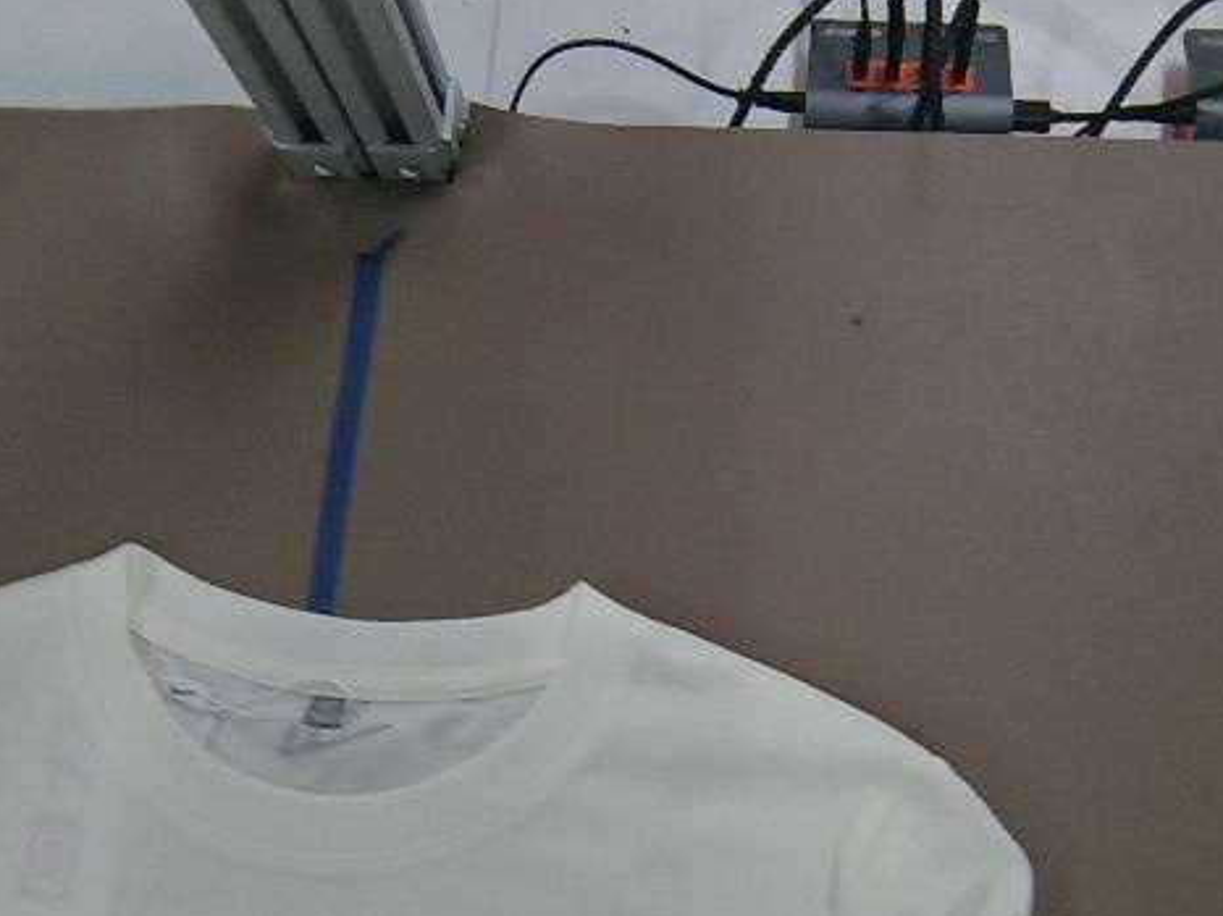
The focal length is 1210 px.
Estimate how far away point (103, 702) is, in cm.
42.8
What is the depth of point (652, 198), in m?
0.46
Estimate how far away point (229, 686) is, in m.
0.43
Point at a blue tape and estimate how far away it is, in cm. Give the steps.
Position in the image: (368, 266)
Edges: (316, 609), (379, 242)
Apparent span = √((379 - 316)² + (609 - 242)²) = 372 px
Real span ≈ 14.3 cm
Distance from the camera = focal length × real span / apparent span = 1210 × 14.3 / 372 = 46.5 cm
